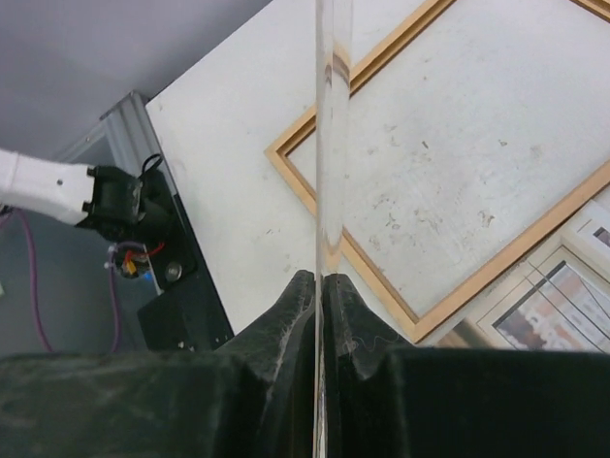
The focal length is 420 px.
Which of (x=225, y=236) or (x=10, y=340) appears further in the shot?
(x=10, y=340)

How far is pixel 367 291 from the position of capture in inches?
20.04

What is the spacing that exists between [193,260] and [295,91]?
0.966ft

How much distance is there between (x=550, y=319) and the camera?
0.42 meters

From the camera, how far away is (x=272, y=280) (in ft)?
1.87

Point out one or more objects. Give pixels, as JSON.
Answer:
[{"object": "clear pane", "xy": [327, 141]}]

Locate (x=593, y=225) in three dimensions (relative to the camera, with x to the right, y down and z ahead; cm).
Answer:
(30.3, -0.4, 42.1)

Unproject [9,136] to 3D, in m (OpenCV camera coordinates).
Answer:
(-0.522, -0.164, 0.768)

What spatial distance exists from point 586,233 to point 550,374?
47.9cm

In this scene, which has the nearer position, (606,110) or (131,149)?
(606,110)

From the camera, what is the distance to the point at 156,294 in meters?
0.65

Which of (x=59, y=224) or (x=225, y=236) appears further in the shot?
(x=59, y=224)

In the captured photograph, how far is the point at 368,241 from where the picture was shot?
527mm

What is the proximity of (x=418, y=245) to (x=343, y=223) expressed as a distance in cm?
10.4

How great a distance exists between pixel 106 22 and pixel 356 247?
0.54 meters

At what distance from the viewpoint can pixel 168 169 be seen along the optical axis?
2.327ft

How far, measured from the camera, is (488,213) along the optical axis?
1.551ft

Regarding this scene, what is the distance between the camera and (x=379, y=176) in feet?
1.78
